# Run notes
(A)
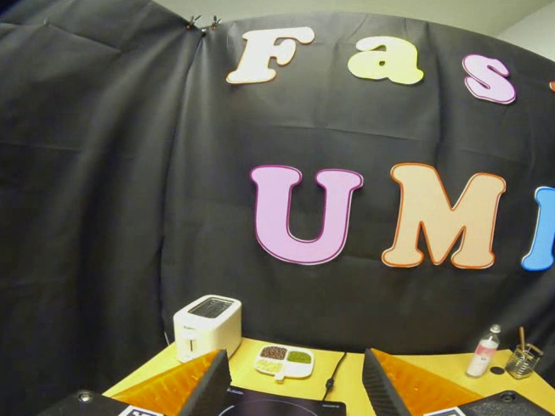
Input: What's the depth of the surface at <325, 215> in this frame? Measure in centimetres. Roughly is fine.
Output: Around 69cm
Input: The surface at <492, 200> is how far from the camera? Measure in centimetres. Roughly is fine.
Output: Around 57cm
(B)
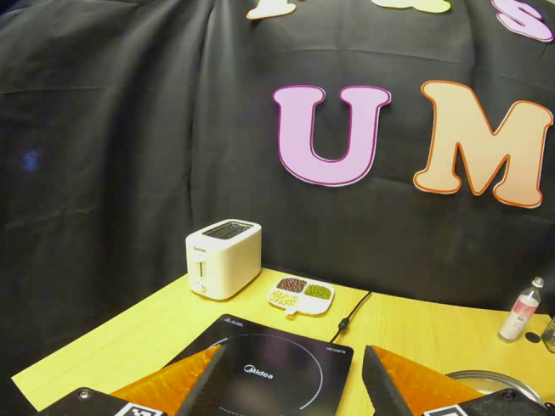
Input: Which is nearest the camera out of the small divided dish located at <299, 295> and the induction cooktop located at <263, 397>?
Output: The induction cooktop
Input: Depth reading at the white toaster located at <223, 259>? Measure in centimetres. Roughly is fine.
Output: Around 56cm
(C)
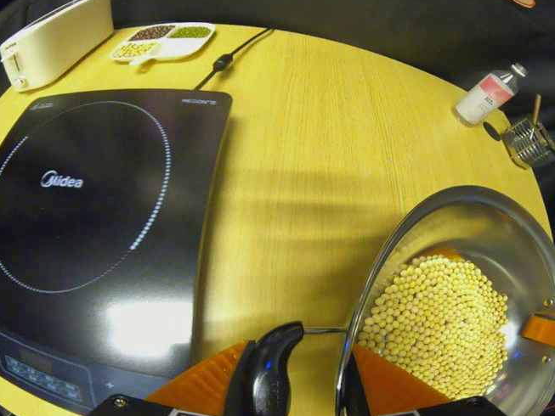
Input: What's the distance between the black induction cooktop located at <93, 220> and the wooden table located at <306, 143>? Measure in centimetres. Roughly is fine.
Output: Around 23cm
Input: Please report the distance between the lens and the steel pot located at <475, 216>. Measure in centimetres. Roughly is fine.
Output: Around 17cm
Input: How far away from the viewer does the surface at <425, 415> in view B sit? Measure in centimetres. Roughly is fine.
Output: Around 5cm
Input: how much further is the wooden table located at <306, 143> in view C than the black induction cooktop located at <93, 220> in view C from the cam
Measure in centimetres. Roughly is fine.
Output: Around 12cm
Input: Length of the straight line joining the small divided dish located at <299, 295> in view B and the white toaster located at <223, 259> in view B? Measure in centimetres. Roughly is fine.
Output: Around 21cm
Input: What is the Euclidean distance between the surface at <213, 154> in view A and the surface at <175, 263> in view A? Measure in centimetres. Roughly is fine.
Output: Around 40cm
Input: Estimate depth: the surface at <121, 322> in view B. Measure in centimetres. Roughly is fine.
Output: Around 46cm
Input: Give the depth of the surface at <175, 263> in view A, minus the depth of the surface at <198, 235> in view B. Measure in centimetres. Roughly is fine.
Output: 19cm
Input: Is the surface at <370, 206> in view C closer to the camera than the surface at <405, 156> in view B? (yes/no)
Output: Yes
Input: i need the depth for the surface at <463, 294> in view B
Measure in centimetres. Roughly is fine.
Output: Around 55cm
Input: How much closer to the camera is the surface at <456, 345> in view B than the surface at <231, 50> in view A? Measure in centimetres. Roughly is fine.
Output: 42cm
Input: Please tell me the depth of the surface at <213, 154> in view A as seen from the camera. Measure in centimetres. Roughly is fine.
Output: Around 79cm
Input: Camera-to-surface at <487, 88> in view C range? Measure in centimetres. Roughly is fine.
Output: Around 31cm
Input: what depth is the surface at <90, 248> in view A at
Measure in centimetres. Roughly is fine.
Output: Around 65cm
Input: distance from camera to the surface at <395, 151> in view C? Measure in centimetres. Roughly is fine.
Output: Around 32cm
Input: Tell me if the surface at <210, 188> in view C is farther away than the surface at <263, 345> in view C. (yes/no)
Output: Yes
